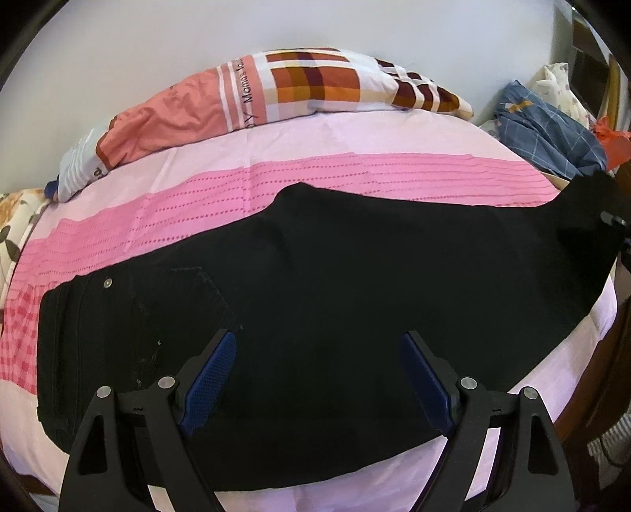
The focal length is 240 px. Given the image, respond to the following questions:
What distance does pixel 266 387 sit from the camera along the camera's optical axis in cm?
14.0

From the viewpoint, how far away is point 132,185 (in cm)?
29.5

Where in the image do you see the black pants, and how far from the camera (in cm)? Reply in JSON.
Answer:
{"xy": [335, 275], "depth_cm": 18.8}

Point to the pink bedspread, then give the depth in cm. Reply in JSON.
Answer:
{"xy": [355, 169], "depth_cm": 29.1}

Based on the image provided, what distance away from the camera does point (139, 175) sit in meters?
0.310

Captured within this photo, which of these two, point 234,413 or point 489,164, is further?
point 489,164

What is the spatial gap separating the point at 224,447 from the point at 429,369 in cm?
13.4

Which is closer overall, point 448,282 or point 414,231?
point 448,282

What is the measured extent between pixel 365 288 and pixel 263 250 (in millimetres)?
87

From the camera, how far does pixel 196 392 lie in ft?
0.206

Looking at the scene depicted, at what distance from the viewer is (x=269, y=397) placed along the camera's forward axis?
0.449ft

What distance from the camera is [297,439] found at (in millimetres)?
123

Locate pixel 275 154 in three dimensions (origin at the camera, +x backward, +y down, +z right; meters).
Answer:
(-0.315, -0.158, -0.057)

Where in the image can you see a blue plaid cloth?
[552, 129]

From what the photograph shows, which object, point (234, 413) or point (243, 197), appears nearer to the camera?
point (234, 413)

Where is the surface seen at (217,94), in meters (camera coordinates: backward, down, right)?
(-0.325, -0.303, -0.174)

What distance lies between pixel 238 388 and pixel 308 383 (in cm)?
4.6

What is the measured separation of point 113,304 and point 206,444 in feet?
0.430

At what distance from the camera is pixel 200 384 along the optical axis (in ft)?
0.220

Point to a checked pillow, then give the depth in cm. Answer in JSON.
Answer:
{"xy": [276, 91], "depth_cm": 34.1}

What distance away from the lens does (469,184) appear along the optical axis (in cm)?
28.9
